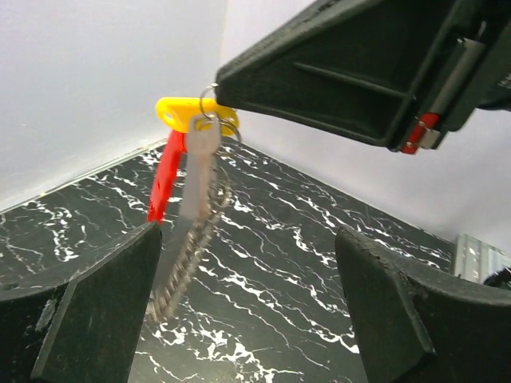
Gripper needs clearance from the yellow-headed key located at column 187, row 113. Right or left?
right
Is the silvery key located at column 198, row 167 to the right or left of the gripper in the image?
left
